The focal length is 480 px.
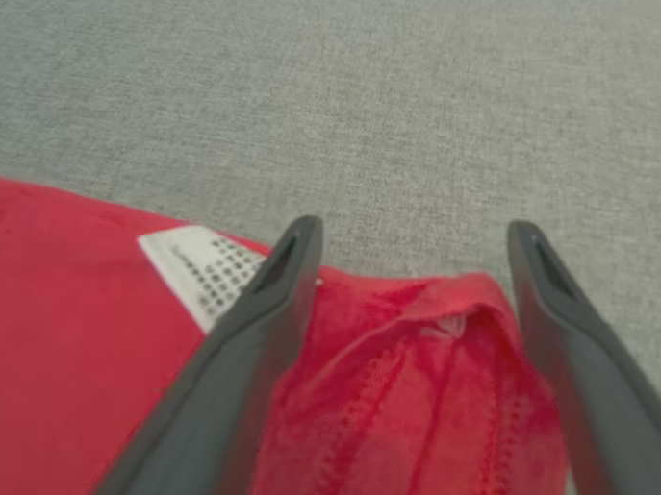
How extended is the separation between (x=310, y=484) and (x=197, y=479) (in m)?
0.039

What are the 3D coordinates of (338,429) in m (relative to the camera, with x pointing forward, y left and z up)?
(0.101, -0.002, -0.037)

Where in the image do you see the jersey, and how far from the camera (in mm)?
[421,404], 103 mm

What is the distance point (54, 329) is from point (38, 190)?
0.043 metres

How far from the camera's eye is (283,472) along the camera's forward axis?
3.91 inches

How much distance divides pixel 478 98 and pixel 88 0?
0.157 metres

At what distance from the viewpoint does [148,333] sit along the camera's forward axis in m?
0.122

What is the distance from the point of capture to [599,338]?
7.1 cm

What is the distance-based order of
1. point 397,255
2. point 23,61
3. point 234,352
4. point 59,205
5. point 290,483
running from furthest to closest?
point 23,61 → point 59,205 → point 397,255 → point 290,483 → point 234,352

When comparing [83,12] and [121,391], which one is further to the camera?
[83,12]

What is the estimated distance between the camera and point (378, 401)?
10.3cm

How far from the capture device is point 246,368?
76 millimetres

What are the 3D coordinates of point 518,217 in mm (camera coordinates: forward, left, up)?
(123, -51, 8)

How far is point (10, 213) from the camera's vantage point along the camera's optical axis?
0.143 meters

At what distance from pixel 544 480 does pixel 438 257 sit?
0.179ft

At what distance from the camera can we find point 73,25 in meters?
0.183

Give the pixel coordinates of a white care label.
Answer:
[195, 269]

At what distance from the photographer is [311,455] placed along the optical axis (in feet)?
0.327

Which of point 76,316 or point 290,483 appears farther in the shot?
point 76,316
